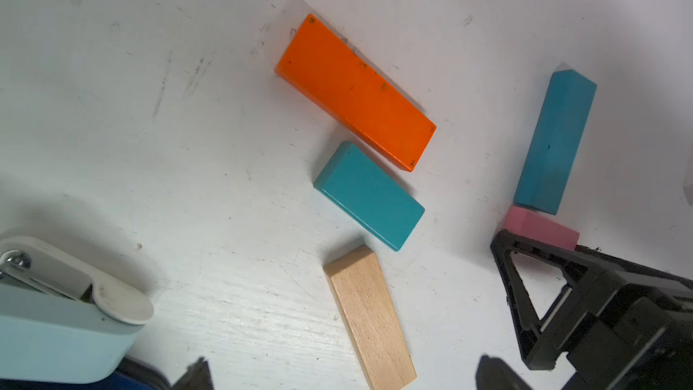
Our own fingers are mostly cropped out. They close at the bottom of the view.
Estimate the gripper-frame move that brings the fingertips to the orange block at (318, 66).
1.6 centimetres left, 6.5 centimetres up, 10.6 centimetres forward.
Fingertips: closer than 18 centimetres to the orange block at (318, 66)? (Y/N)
Y.
